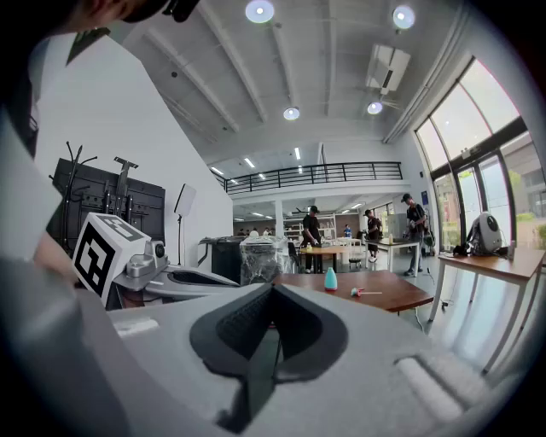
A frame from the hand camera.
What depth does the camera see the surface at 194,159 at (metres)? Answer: The range from the camera to the surface at 194,159 is 2.04 meters.
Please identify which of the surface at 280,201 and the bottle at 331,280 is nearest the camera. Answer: The nearer to the camera, of the surface at 280,201 and the bottle at 331,280, is the bottle at 331,280.
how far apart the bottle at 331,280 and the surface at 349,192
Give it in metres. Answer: The direct distance between the bottle at 331,280 and the surface at 349,192 works out to 4.31 meters.
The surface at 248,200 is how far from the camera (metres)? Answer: The surface at 248,200 appears at a camera distance of 4.97 meters.
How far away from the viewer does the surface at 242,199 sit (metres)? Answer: The estimated depth of the surface at 242,199 from the camera is 5.03 meters.
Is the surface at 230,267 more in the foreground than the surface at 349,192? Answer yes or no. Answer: Yes.
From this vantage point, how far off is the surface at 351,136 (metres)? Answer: In camera coordinates, the surface at 351,136 has a depth of 4.21 meters.
